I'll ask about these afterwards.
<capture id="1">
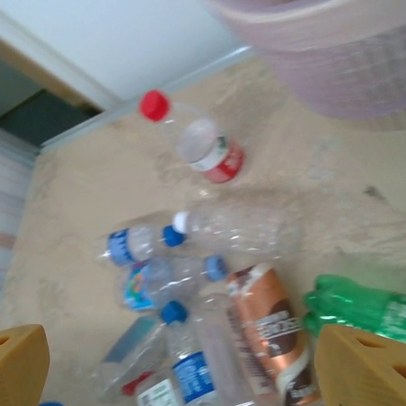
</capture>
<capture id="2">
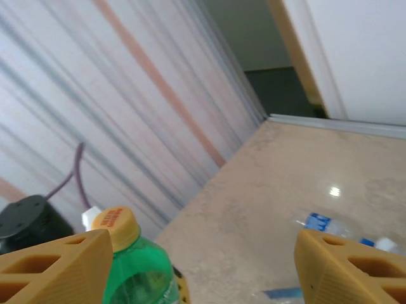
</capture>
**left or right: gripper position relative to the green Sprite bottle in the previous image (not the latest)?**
Left

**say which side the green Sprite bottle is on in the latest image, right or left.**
Left

